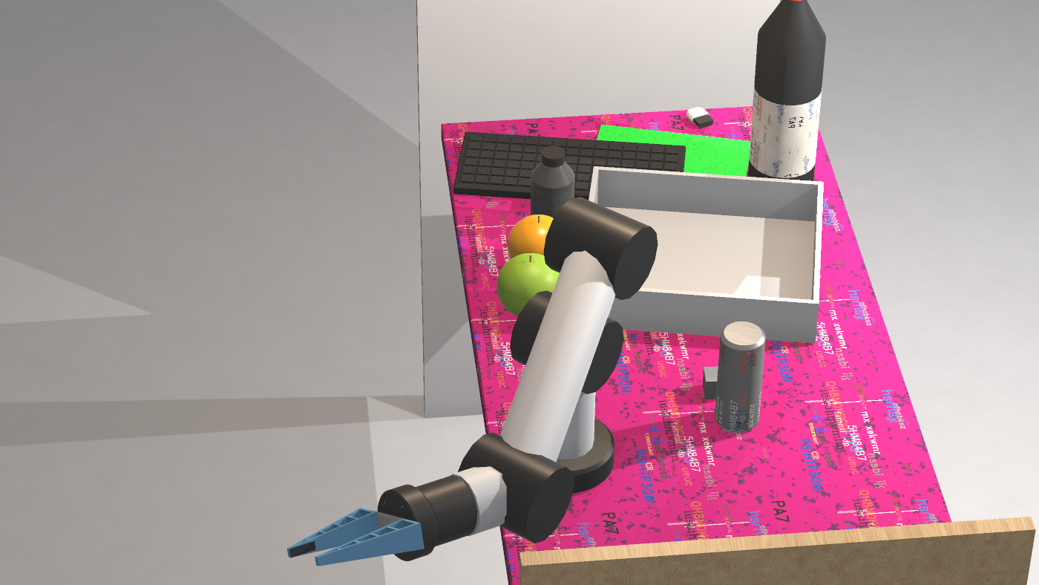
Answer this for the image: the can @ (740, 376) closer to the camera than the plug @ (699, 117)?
yep
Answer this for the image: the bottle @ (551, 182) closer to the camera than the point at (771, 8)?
yep
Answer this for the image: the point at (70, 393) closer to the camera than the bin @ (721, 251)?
nope
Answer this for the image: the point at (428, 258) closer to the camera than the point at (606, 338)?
nope
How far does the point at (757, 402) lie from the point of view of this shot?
approximately 332 cm
